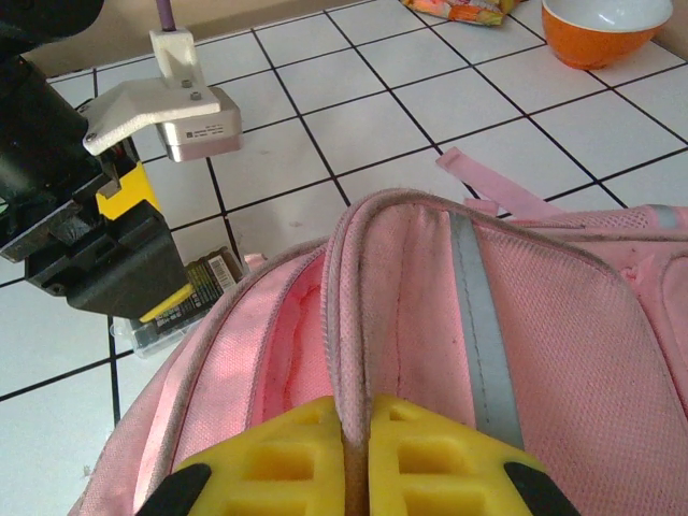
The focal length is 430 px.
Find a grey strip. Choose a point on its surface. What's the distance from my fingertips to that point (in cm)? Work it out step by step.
Where the fingertips would meet: pixel (353, 419), depth ~ 9.3 cm
Grey strip: pixel (488, 368), depth ~ 13.3 cm
Forward = object depth - fingertip depth = 13.3 - 9.3 = 4.0 cm
Right of the fingertips ~ 4.4 cm
Down from the fingertips ~ -0.1 cm
Distance = sqrt(forward**2 + right**2 + down**2) = sqrt(4.0**2 + 4.4**2 + (-0.1)**2) = 5.9 cm
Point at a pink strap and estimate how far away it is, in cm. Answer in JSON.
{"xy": [490, 183], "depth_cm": 36.0}
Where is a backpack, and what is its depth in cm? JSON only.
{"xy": [533, 328], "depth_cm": 15.6}
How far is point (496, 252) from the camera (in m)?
0.157
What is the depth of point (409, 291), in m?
0.137
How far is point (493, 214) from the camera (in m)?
0.338
